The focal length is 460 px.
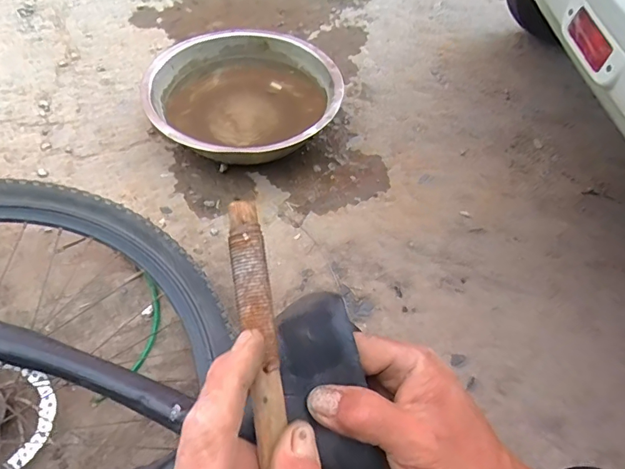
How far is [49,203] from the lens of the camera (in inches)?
27.25

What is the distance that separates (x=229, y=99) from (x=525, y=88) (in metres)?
0.677

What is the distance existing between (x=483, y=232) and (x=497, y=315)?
0.530 feet

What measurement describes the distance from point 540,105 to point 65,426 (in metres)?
1.084

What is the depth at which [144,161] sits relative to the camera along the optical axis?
930 mm

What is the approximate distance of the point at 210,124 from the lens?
0.943m

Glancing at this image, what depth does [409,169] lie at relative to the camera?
0.941 m

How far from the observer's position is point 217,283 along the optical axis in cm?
78.0

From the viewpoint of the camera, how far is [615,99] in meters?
0.592

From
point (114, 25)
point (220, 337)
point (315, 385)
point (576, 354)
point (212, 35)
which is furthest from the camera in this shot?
point (114, 25)

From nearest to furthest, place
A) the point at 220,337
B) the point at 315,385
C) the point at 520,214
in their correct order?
the point at 315,385, the point at 220,337, the point at 520,214

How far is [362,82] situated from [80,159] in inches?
25.04

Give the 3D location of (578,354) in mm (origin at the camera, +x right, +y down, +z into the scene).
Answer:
(436, 196, 760)

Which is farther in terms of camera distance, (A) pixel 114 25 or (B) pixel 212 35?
(A) pixel 114 25

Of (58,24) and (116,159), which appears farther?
(58,24)

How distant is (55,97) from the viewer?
1033 mm

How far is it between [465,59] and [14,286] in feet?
3.532

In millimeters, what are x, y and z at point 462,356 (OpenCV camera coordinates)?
(234, 190, 724)

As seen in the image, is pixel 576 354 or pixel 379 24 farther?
pixel 379 24

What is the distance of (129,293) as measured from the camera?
2.499 feet

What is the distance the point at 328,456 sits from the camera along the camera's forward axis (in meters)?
0.247

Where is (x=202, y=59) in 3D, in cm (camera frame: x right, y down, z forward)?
(-24.0, -38.0, 100.8)

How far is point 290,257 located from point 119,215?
0.287 meters
